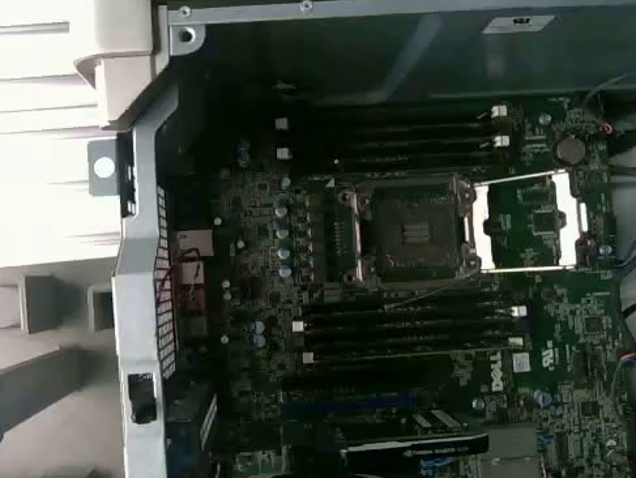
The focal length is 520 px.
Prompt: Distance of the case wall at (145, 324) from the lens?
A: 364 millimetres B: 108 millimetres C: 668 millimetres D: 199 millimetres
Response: D

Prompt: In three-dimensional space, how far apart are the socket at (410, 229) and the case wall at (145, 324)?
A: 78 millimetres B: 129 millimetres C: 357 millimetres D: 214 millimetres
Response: D

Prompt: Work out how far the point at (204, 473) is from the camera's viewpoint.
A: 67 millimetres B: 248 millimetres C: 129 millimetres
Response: B

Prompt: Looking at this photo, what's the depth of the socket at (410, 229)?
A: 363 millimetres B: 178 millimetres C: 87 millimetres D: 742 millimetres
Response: A

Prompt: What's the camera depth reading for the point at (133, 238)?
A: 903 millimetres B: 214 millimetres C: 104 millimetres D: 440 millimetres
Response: B

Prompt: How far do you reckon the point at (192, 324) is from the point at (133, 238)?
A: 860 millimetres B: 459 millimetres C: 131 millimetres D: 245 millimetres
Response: C

